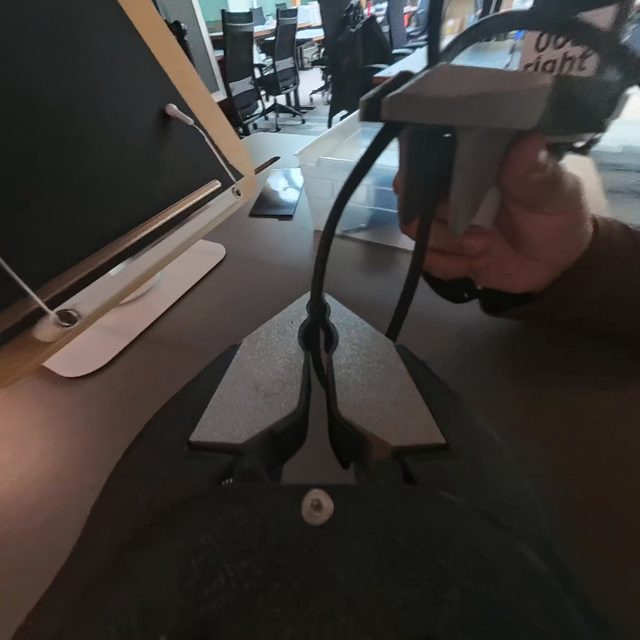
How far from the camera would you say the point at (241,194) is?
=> roughly 11.4 inches
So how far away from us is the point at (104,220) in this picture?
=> roughly 8.2 inches
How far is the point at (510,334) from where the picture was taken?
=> roughly 10.1 inches
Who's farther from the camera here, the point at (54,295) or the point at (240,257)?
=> the point at (240,257)
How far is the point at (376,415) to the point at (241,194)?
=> roughly 11.3 inches
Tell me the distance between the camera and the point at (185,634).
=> roughly 1.5 inches
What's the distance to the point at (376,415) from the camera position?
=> roughly 2.8 inches
